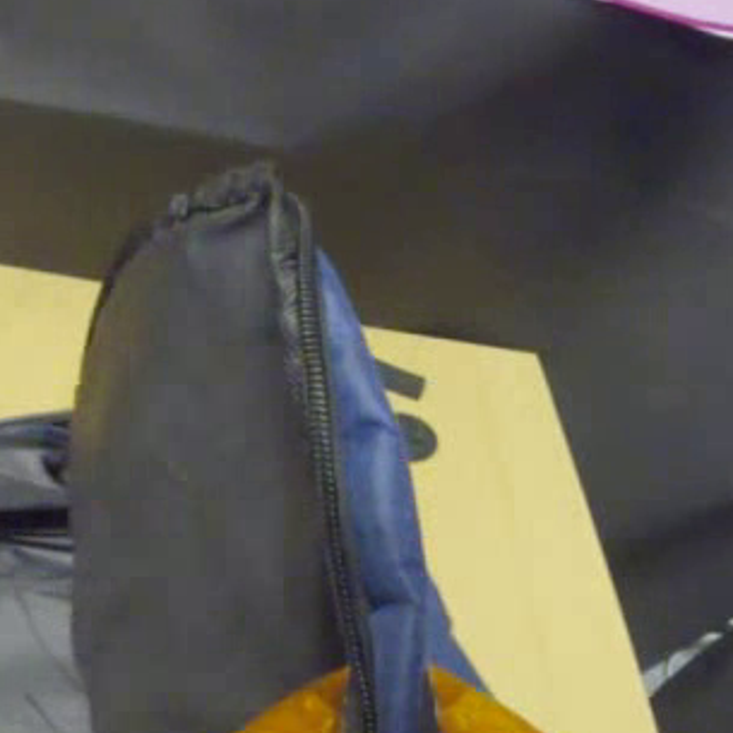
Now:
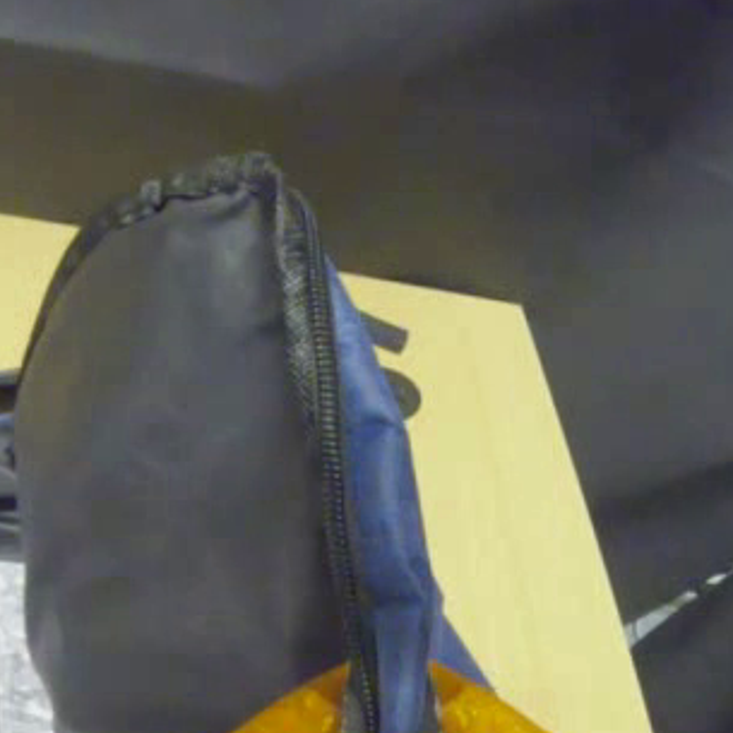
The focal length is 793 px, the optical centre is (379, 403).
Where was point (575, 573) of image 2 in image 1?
[586, 602]
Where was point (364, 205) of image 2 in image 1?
[385, 262]
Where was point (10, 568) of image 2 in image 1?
[43, 586]
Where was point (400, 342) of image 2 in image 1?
[417, 389]
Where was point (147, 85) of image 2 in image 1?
[174, 147]
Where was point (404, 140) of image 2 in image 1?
[416, 195]
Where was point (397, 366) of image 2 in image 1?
[414, 411]
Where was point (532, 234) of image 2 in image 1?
[544, 284]
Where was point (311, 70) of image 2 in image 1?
[326, 131]
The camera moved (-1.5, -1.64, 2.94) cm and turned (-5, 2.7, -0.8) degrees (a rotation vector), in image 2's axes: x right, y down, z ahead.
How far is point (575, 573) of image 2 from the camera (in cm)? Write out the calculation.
Same point in image 1: (586, 602)
Lens distortion: too large to triangulate
Depth by eye ≈ 50.7 cm
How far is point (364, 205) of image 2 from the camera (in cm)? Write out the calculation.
Same point in image 1: (385, 262)
Lens distortion: too large to triangulate
Depth by eye ≈ 61.2 cm
